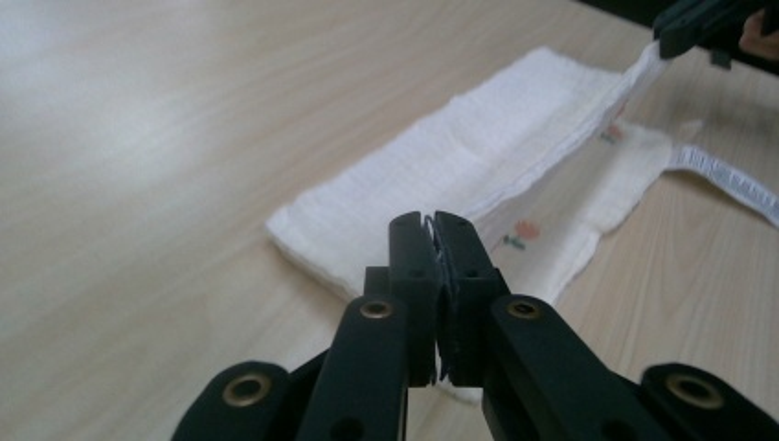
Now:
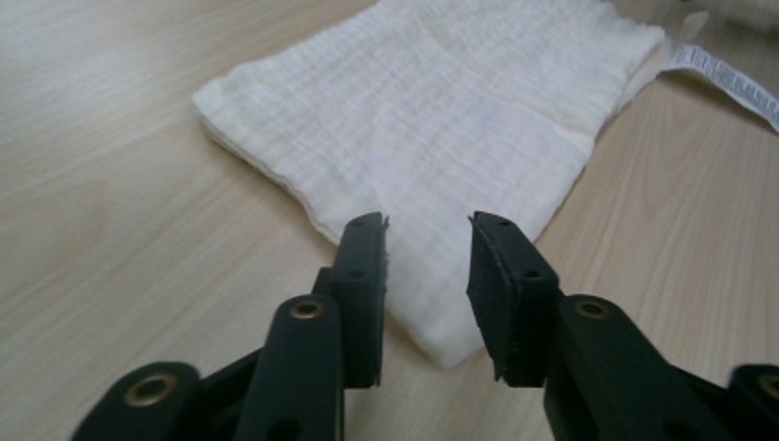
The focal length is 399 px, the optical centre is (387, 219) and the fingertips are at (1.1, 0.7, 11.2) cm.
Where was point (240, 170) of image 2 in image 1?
[309, 286]
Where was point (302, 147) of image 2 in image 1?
[355, 253]
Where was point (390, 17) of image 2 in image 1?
[424, 135]
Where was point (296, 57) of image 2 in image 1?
[347, 179]
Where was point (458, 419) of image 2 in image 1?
out of view
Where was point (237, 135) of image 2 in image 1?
[301, 246]
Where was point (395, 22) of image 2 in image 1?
[429, 139]
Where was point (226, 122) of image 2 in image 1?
[292, 237]
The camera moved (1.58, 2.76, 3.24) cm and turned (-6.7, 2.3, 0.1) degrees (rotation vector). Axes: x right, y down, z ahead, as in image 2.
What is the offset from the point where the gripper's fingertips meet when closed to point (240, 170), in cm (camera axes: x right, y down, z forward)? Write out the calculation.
Same point in image 1: (309, 286)
Lens distortion: small
Corrected for the turn = (309, 286) rotated by (6.7, -2.3, -0.1) degrees = (293, 239)
Shift in y = 239 - 170 = 69 px
Pixels from centre = 239 - 219 = 20 px
Depth = (focal length * move down - pixels from centre * move ahead) / shift = (399 * 2.76 - 20 * 3.24) / 69 = (1101.24 - 64.8) / 69 = 1036.44 / 69 = 15.0 cm
Right of the camera = (x - centre x) * depth / focal length = (240 - 387) * 15.0 / 399 = -5.5 cm
Down from the camera = (y - centre y) * depth / focal length = (170 - 219) * 15.0 / 399 = -1.8 cm
From the fingertips = (right, down, depth) - fingertips = (-5.5, -1.8, 15.0) - (1.1, 0.7, 11.2) = (-6.6, -2.5, 3.8) cm
Between the fingers? no
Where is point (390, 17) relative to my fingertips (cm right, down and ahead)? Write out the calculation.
Same point in image 1: (424, 135)
Lens distortion: small
Corrected for the turn = (424, 135) rotated by (6.7, -2.3, -0.1) degrees = (409, 85)
Shift in y = 85 - 17 = 68 px
Pixels from centre = 85 - 219 = -134 px
Depth = (focal length * move down - pixels from centre * move ahead) / shift = (399 * 2.76 - (-134) * 3.24) / 68 = (1101.24 - (-434.16)) / 68 = 1535.4 / 68 = 22.6 cm
Right of the camera = (x - centre x) * depth / focal length = (390 - 387) * 22.6 / 399 = 0.2 cm
Down from the camera = (y - centre y) * depth / focal length = (17 - 219) * 22.6 / 399 = -11.4 cm
From the fingertips = (right, down, depth) - fingertips = (0.2, -11.4, 22.6) - (1.1, 0.7, 11.2) = (-0.9, -12.1, 11.4) cm
Between the fingers? no
